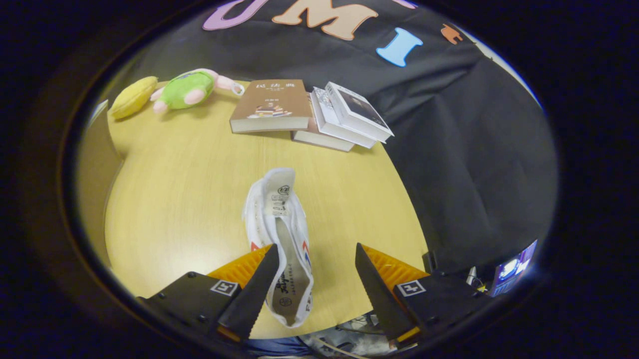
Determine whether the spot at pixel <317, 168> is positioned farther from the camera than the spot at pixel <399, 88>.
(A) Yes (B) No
(B) No
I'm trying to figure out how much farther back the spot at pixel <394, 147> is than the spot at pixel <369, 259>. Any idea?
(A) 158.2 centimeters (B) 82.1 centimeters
(B) 82.1 centimeters
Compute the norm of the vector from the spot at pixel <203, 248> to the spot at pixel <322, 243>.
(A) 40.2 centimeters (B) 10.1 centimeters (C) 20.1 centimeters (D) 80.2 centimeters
(C) 20.1 centimeters
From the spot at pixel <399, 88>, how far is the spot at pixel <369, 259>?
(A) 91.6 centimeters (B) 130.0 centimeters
(A) 91.6 centimeters
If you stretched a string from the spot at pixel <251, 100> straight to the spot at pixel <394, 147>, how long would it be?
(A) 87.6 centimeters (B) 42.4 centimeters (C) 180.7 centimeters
(A) 87.6 centimeters
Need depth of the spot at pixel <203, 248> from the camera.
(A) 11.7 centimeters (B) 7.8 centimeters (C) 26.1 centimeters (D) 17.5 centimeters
(D) 17.5 centimeters
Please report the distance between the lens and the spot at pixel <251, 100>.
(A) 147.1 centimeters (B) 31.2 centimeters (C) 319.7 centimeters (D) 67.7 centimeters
(B) 31.2 centimeters
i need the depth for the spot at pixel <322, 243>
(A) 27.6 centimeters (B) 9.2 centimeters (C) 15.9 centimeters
(A) 27.6 centimeters
